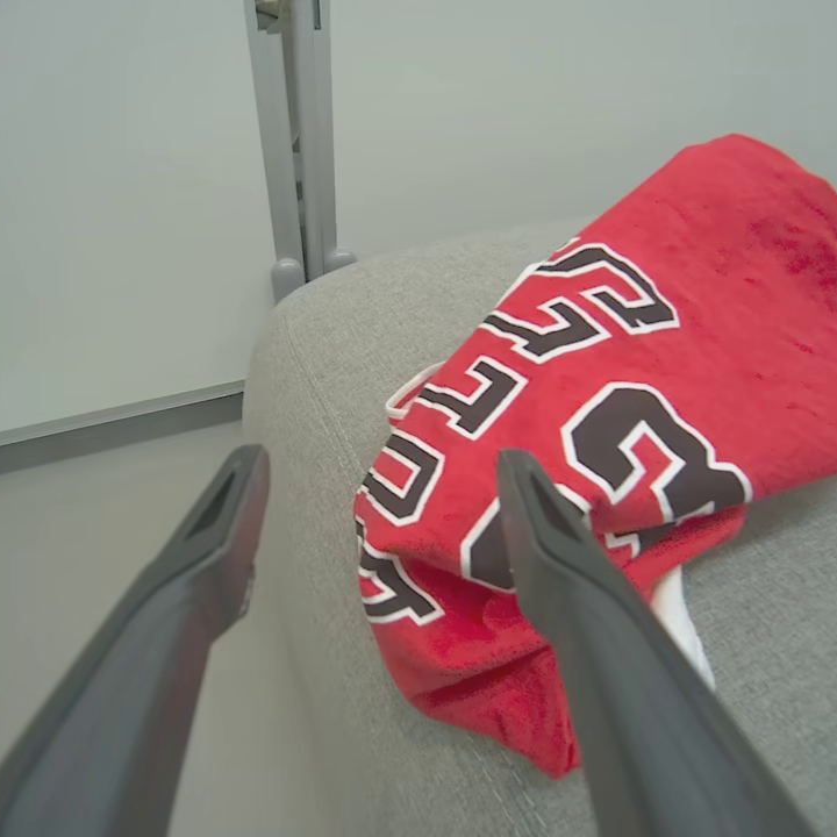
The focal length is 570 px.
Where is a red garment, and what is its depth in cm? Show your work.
Pixel: (700, 358)
Edge pixels: (489, 314), (718, 542)
Apparent span = √((718 − 489)² + (542 − 314)²) = 323 px
Real span ≈ 10.2 cm
Distance = focal length × real span ÷ apparent span = 570 × 10.2 ÷ 323 = 18.0 cm
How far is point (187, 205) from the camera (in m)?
0.611
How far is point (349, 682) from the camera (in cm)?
24.9
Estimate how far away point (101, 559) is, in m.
0.634
